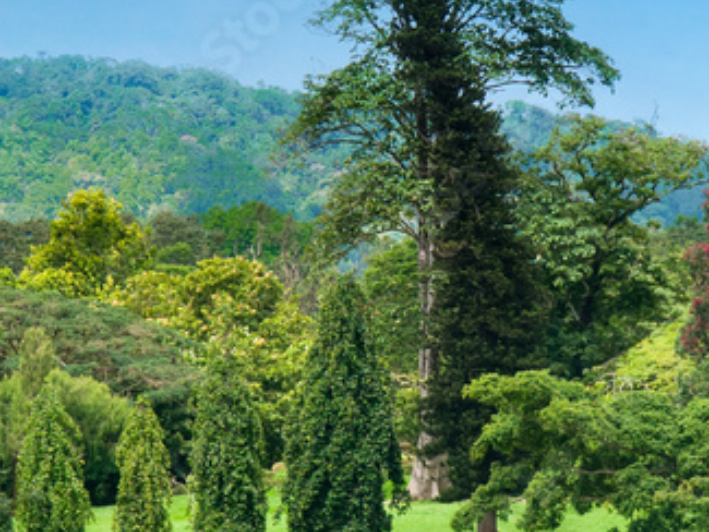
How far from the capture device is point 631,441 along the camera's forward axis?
1447 cm

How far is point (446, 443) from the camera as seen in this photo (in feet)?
127

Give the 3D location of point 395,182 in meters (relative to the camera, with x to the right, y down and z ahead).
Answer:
(1.08, -2.18, 40.12)

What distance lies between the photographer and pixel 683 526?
1418cm

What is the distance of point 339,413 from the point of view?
34.3m

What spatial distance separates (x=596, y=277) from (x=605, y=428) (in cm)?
3186

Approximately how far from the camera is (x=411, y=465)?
42170mm

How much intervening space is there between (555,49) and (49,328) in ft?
65.4

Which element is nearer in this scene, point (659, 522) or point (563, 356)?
point (659, 522)

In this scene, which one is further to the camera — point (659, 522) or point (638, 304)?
point (638, 304)

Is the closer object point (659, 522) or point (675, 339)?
point (659, 522)

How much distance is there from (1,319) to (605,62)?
22.3 meters

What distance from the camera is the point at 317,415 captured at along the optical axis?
34199 mm

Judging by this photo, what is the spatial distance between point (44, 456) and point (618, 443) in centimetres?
2392

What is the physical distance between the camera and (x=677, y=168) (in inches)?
1813

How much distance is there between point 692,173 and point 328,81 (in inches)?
481

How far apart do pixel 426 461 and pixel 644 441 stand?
2656 cm

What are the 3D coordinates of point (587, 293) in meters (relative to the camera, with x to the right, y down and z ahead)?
(7.03, 0.84, 46.04)

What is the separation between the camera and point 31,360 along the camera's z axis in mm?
45140

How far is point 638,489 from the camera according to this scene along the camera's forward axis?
14093 millimetres

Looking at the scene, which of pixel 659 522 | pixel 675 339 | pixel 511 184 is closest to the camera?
pixel 659 522

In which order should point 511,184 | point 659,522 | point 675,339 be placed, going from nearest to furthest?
point 659,522
point 511,184
point 675,339

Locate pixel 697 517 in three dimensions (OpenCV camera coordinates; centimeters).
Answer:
(303, 223, 1344)
